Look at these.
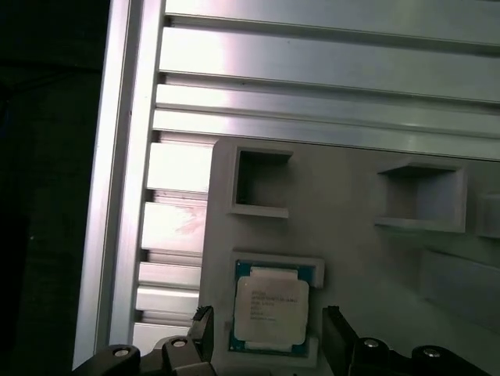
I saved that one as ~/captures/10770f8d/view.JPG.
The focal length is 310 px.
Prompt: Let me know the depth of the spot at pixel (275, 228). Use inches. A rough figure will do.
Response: 8 inches

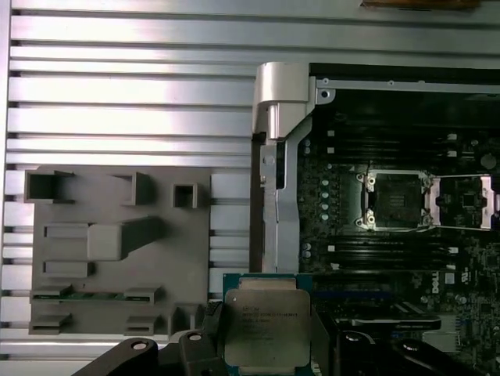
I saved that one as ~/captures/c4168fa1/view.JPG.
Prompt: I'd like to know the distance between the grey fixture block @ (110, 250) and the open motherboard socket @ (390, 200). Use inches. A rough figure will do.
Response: 12 inches

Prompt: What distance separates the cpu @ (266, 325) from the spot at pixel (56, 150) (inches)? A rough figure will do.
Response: 15 inches

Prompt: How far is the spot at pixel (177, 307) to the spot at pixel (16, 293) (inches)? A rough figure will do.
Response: 8 inches

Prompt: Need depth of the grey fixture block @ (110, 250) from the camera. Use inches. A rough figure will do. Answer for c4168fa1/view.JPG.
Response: 10 inches

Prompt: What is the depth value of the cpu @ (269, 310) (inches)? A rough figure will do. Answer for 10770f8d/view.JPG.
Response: 7 inches

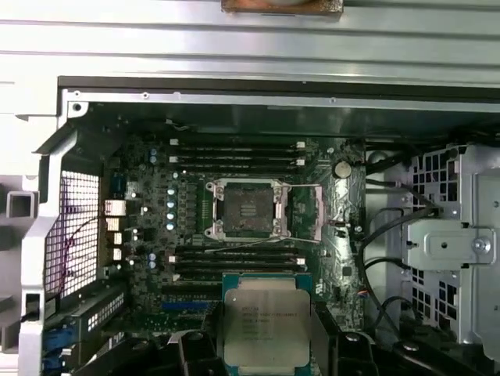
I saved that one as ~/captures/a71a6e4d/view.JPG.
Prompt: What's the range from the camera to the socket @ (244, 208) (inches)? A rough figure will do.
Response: 15 inches

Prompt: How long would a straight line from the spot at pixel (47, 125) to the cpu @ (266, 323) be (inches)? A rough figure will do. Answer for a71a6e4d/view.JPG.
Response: 8 inches

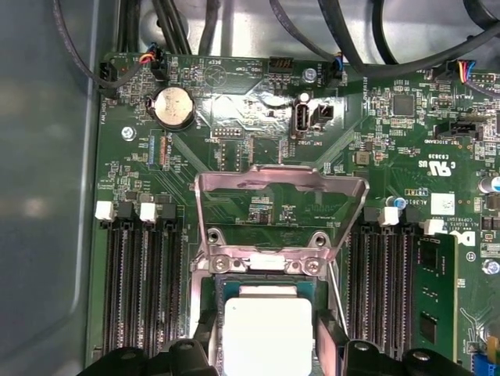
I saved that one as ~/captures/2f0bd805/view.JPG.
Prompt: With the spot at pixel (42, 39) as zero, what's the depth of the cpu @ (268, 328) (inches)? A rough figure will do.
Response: 1 inch

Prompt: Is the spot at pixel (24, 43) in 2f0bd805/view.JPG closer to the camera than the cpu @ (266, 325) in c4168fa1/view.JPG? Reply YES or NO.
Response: YES

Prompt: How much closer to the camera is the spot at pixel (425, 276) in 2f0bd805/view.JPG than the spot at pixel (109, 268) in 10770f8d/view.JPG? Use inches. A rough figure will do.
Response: 2 inches

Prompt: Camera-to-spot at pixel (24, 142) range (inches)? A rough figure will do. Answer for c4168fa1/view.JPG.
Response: 15 inches

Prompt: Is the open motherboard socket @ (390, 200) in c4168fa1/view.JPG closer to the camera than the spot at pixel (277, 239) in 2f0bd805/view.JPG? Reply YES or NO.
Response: NO

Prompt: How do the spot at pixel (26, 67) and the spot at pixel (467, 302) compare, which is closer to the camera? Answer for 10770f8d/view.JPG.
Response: the spot at pixel (467, 302)

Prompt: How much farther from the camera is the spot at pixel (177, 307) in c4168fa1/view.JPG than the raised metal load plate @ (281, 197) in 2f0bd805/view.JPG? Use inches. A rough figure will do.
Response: 8 inches

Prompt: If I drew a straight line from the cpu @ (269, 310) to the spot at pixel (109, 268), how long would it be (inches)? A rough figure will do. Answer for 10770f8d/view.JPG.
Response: 4 inches

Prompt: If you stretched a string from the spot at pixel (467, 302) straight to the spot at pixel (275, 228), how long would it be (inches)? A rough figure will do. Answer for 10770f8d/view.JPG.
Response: 4 inches

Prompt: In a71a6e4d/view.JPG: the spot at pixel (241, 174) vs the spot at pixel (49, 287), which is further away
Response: the spot at pixel (241, 174)

